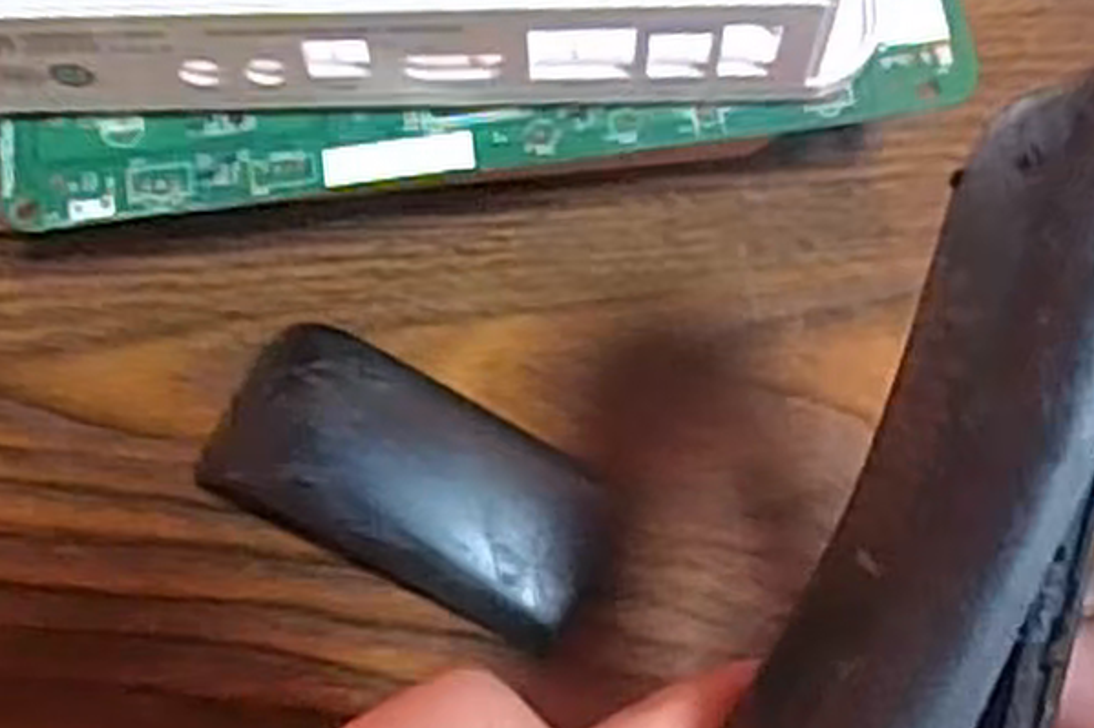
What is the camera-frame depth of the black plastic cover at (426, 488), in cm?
24.6
